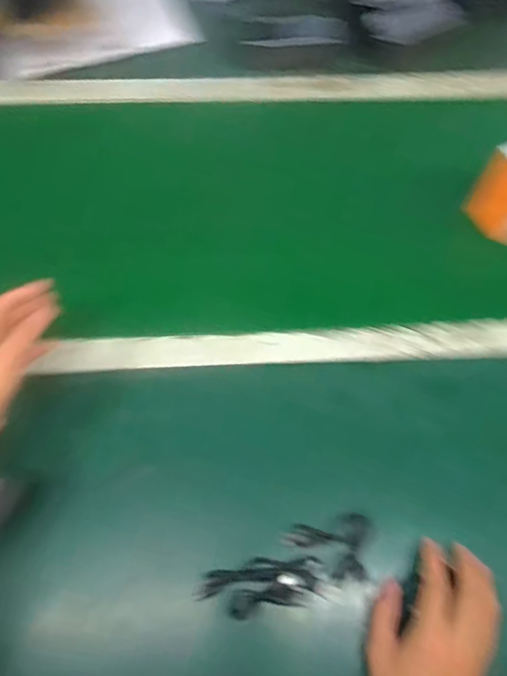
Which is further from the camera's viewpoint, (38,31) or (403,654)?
(38,31)

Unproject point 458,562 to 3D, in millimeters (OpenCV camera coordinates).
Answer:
(194, 213, 470)

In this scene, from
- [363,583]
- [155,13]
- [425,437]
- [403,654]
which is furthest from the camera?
[155,13]

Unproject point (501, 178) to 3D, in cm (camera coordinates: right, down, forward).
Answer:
(30.9, -19.9, 62.0)

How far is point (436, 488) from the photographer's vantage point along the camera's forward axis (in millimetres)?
531

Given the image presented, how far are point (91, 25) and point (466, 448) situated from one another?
0.788 meters

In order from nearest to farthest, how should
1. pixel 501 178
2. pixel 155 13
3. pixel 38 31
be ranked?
pixel 501 178
pixel 38 31
pixel 155 13

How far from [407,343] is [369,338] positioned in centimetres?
4.6

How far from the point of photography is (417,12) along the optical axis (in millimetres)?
763

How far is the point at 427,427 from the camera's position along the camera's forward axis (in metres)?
0.537

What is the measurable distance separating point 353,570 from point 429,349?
0.854 feet

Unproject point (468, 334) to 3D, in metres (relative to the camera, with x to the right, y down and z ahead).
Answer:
(0.257, -0.004, 0.594)

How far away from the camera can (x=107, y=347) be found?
0.552 m

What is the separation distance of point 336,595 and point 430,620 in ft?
0.309

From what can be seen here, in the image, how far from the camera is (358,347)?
582 millimetres

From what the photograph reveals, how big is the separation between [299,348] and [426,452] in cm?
17.9

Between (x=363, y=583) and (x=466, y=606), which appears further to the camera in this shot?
(x=363, y=583)

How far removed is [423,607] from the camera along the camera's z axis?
44.6 centimetres

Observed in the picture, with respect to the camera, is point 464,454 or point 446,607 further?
point 464,454

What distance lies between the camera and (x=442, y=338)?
0.594 m

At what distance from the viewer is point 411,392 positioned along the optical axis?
0.548 meters

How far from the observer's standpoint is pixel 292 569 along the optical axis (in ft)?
1.601

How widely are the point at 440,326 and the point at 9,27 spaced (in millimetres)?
708
